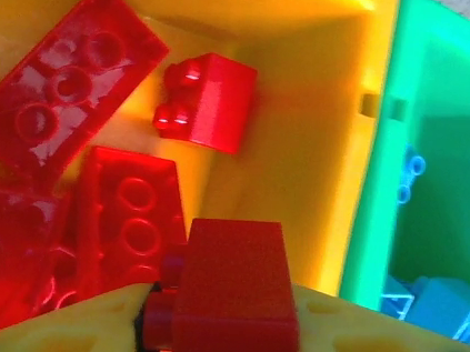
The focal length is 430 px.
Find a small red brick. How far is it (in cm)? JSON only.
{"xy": [232, 309], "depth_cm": 6.7}
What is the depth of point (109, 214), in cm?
13.5
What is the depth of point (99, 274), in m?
0.12
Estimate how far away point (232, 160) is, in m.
0.17
